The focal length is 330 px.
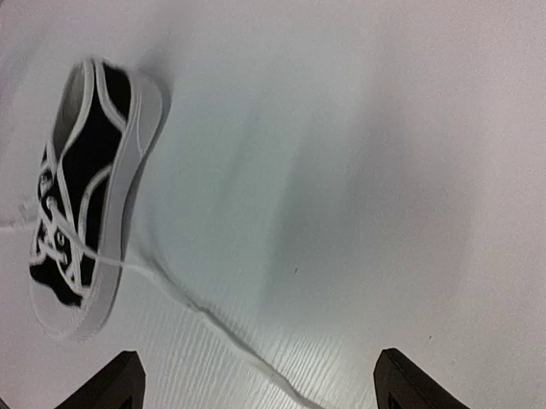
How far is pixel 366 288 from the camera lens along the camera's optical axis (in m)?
0.219

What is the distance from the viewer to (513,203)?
0.206 metres

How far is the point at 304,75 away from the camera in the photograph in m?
0.258

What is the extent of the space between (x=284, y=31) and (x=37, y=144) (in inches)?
11.82

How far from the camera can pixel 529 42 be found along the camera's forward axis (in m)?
0.221

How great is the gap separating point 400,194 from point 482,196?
6.5cm

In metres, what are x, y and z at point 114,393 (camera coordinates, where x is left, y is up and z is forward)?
(0.042, -0.051, 0.071)

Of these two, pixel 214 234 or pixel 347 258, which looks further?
pixel 214 234

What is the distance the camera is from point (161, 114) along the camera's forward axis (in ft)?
0.868

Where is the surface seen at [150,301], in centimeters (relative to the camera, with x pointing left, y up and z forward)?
(10.0, -8.0, 24.9)

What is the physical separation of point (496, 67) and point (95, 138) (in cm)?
33.1

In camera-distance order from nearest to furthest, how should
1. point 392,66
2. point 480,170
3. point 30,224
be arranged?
point 480,170
point 392,66
point 30,224

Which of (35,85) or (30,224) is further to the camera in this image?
(35,85)

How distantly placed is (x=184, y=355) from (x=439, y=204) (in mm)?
225

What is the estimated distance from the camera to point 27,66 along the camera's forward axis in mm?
354

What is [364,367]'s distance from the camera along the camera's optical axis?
0.684 ft

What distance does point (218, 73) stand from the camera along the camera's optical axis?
276 millimetres
